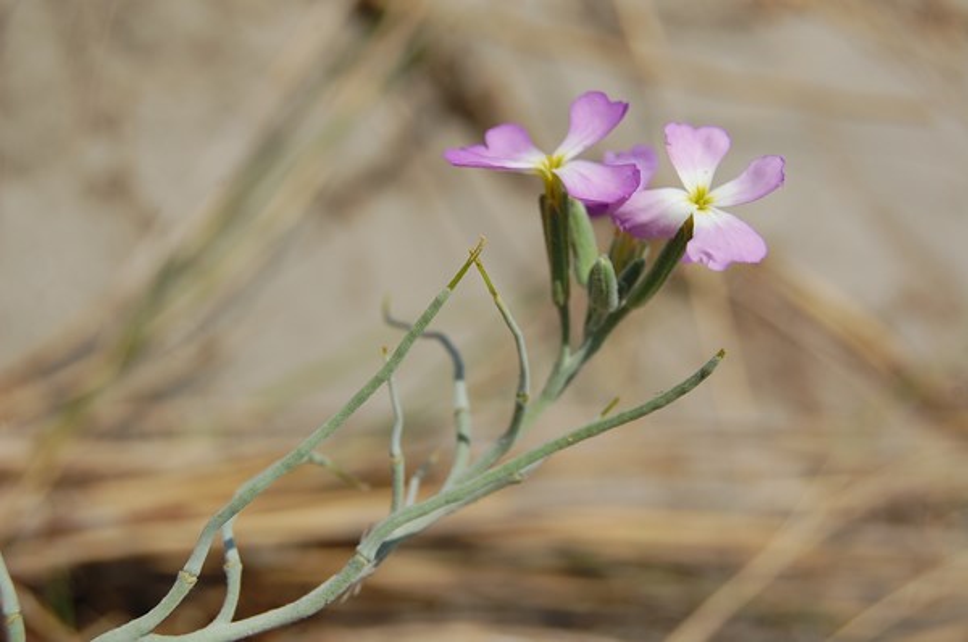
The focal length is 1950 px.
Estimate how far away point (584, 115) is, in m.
0.211
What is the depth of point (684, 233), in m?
0.194
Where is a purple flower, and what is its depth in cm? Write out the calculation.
Location: (563, 158)
Edges: (447, 150), (634, 165)
Size in pixels = sqrt((634 - 447)^2 + (165 - 150)^2) = 188 px
Actual size: about 2.0 cm
Distance from the camera = focal length * actual size / size in pixels = 1950 * 2.0 / 188 = 20.7 cm
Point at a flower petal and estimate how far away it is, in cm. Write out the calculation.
Location: (499, 150)
Edges: (444, 155), (542, 152)
Size in pixels = sqrt((542 - 444)^2 + (155 - 152)^2) = 98 px
Actual size: about 1.0 cm
Distance from the camera = focal length * actual size / size in pixels = 1950 * 1.0 / 98 = 19.9 cm
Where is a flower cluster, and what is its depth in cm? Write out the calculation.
Location: (636, 176)
Edges: (449, 150), (765, 244)
Size in pixels = sqrt((765 - 449)^2 + (244 - 150)^2) = 330 px
Actual size: about 3.4 cm
Distance from the camera = focal length * actual size / size in pixels = 1950 * 3.4 / 330 = 20.1 cm
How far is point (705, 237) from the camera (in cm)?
19.3
